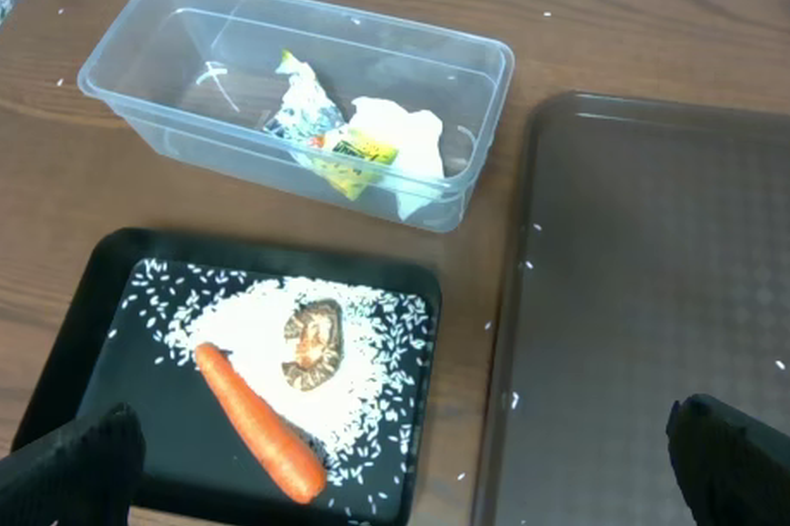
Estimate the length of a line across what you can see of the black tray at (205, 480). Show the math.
Actual size: about 27.2 cm
Edges: (49, 356), (424, 410)
Size in pixels = sqrt((424 - 49)^2 + (410 - 356)^2) = 379 px
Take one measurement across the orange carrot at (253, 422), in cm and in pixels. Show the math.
Actual size: about 12.9 cm
Edges: (197, 361), (318, 493)
Size in pixels = sqrt((318 - 197)^2 + (493 - 361)^2) = 179 px
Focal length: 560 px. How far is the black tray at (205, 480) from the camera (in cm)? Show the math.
Distance from the camera = focal length * actual size / size in pixels = 560 * 27.2 / 379 = 40.2 cm
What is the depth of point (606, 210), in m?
0.453
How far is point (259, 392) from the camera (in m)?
0.397
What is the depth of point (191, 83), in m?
0.533
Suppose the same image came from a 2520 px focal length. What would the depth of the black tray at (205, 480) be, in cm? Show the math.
Distance from the camera = focal length * actual size / size in pixels = 2520 * 27.2 / 379 = 180.9 cm
